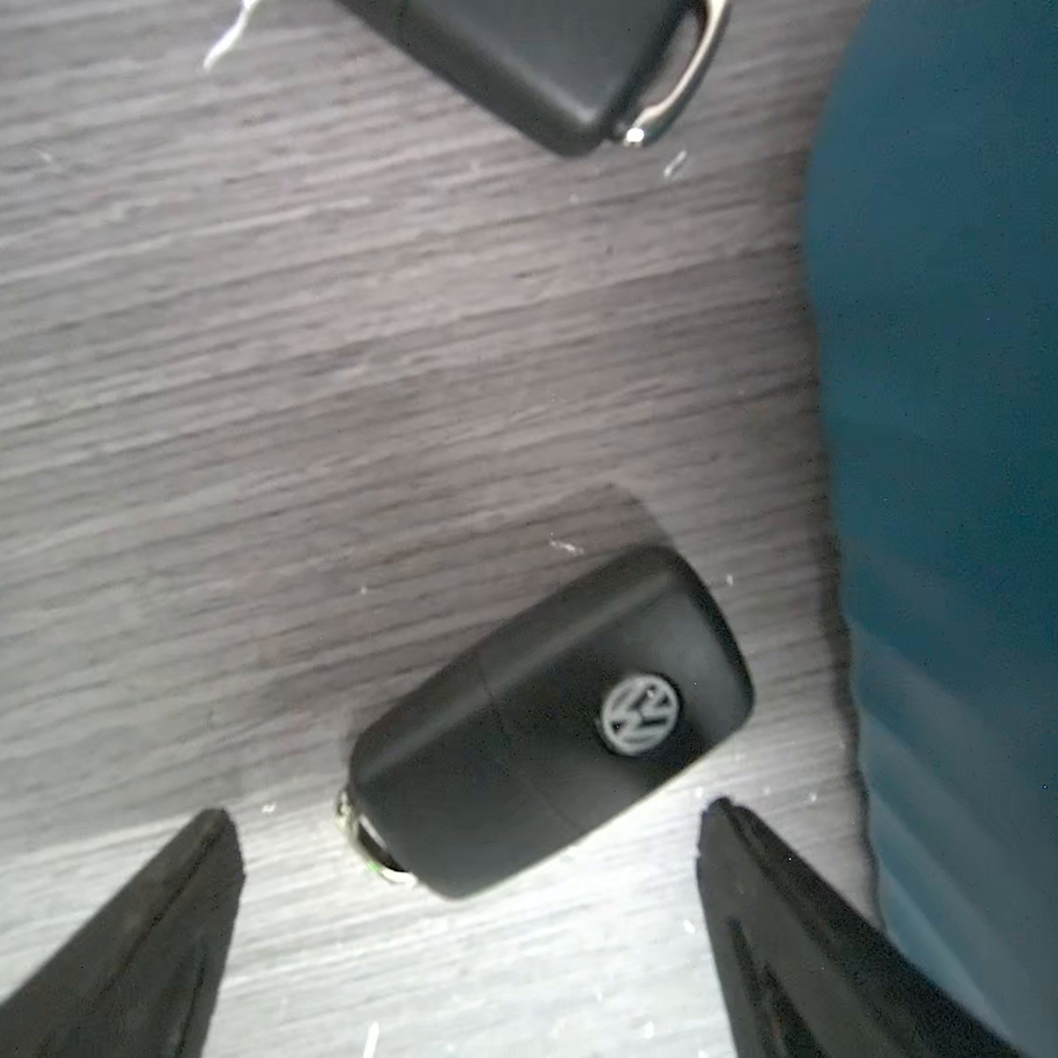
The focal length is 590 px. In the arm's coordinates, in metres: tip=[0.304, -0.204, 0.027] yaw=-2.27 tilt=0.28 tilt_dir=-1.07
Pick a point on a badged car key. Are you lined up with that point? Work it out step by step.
Badged car key: pixel (550, 725)
Spot straight below the gripper: (459, 840)
Error right in the picture: about 0.014 m
Error up in the picture: about 0.019 m
Picture right, in the arm's axes = (cos(yaw), sin(yaw)) = (cos(-2.27), sin(-2.27)) = (-0.644, -0.765)
Picture up, in the arm's axes = (-sin(yaw), cos(yaw)) = (0.765, -0.644)
Move = error right * picture right + error up * picture up = 0.014 * (-0.644, -0.765) + 0.019 * (0.765, -0.644) = (0.006, -0.023) m
Target = tip + move = (0.304, -0.204) + (0.006, -0.023) = (0.310, -0.227) m
Length of the move = sqrt(0.006^2 + (-0.023)^2) = 0.024 m
Lined up (within 0.02 m)? 0.024 >= 0.02, so no
